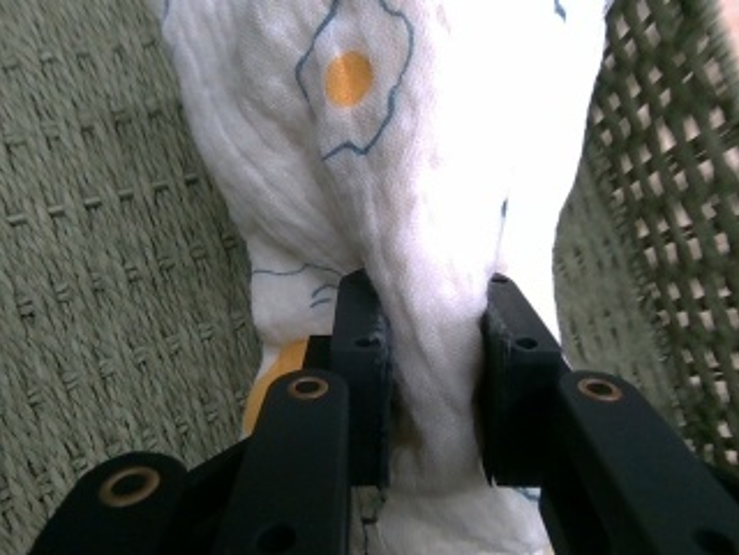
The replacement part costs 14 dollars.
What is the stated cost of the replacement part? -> 14 dollars
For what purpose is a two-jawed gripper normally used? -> It is normally used to grasp and hold objects.
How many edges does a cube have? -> Twelve edges
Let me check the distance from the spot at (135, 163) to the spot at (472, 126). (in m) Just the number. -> 0.12
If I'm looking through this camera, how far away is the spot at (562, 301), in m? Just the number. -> 0.20
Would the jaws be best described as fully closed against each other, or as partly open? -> Partly open
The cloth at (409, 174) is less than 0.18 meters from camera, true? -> yes
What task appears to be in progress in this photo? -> Handling a piece of fabric
